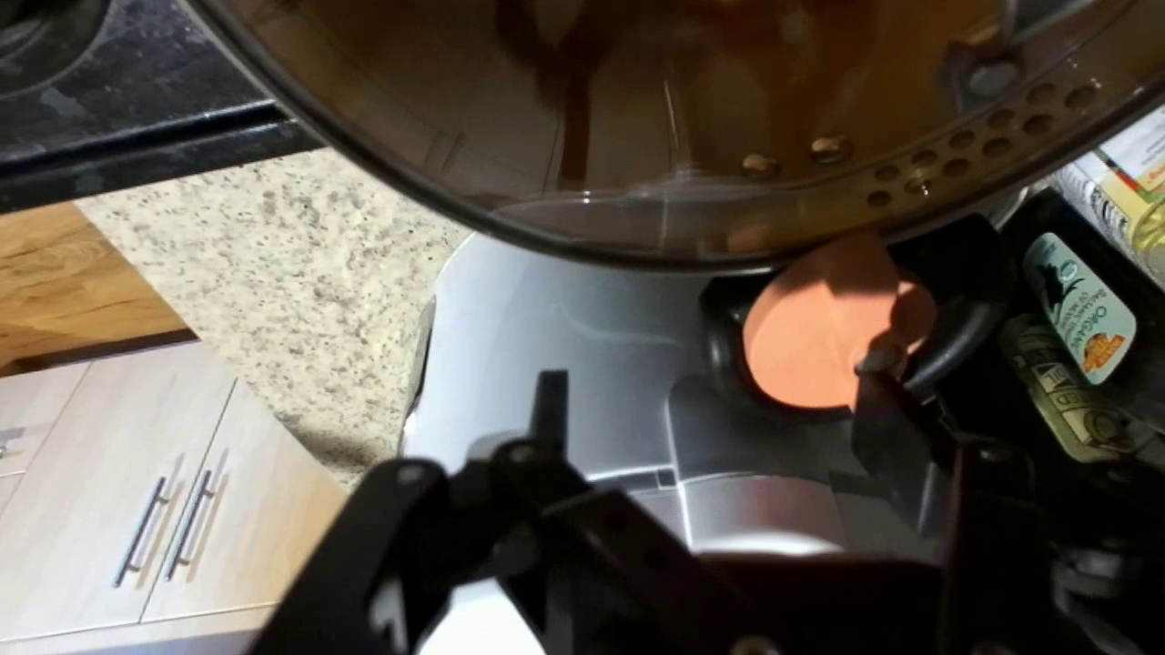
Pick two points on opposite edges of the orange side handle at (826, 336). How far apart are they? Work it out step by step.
Actual size ~ 5.0 cm
Endpoints: (766, 395), (897, 268)
Apparent size = sqrt((897 - 766)**2 + (395 - 268)**2) = 182 px
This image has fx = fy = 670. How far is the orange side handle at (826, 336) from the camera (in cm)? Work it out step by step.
Distance = focal length * actual size / apparent size = 670 * 5.0 / 182 = 18.4 cm
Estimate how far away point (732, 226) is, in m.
0.165
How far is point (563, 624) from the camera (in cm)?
10.3
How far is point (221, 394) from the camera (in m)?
1.432
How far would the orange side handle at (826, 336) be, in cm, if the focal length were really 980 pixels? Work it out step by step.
Distance = focal length * actual size / apparent size = 980 * 5.0 / 182 = 26.9 cm
